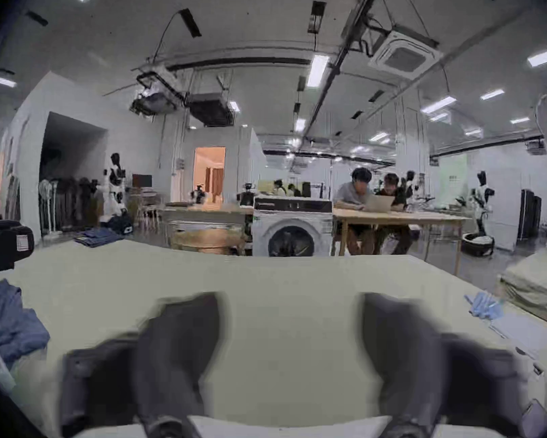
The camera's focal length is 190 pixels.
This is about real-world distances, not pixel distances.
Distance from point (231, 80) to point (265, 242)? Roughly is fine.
6.9 m
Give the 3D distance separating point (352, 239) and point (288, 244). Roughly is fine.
0.9 m
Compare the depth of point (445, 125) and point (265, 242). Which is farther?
point (445, 125)
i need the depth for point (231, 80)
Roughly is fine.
5.7 m
